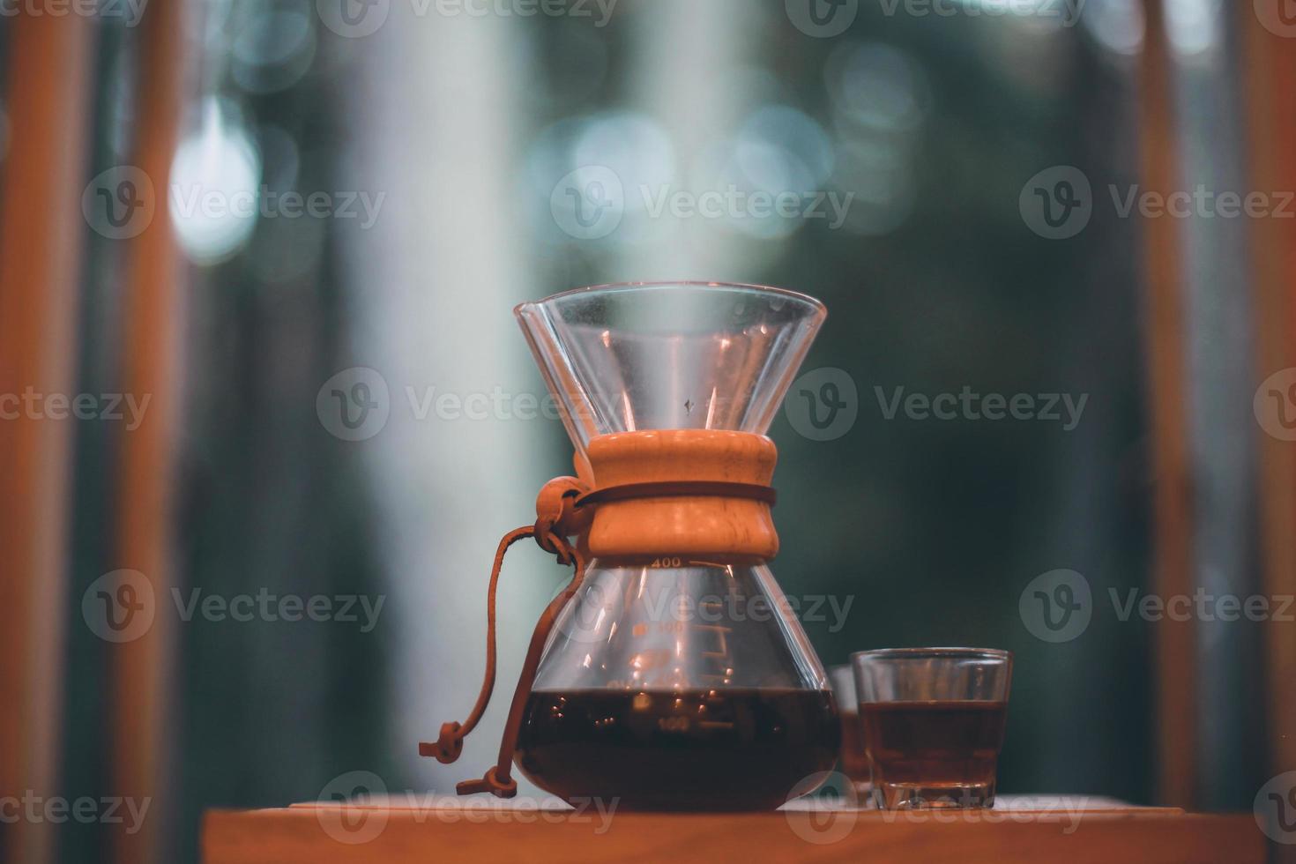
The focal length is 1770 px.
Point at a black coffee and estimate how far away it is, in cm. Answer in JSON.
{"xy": [678, 745], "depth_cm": 67.0}
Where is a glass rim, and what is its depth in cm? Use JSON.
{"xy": [680, 284], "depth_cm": 72.5}
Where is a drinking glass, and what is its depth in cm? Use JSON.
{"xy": [934, 723], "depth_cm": 75.3}
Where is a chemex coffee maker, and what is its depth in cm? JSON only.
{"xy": [664, 562], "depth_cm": 71.4}
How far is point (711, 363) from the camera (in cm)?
74.3
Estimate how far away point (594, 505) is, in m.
0.734
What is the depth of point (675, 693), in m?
0.678
